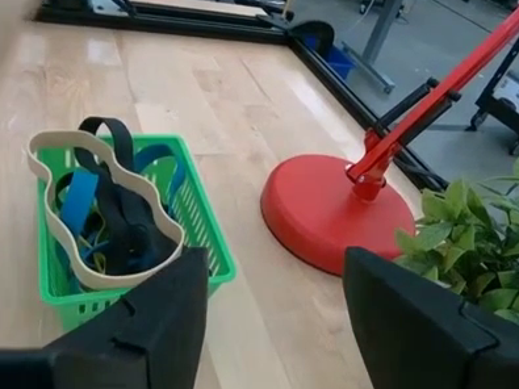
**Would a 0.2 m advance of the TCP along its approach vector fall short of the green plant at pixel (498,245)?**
no

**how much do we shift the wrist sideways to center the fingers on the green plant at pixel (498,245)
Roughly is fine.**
0.14 m to the right

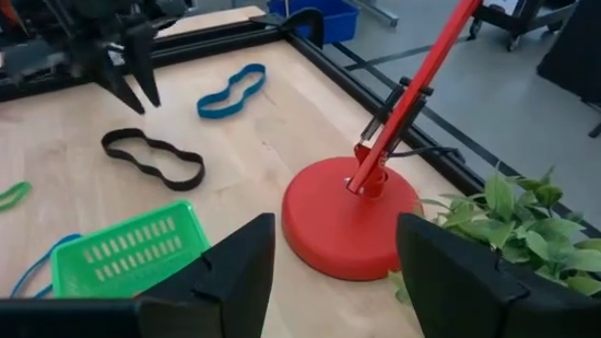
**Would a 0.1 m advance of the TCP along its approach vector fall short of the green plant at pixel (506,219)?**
no

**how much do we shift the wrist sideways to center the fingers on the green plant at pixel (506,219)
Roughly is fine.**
0.10 m to the right

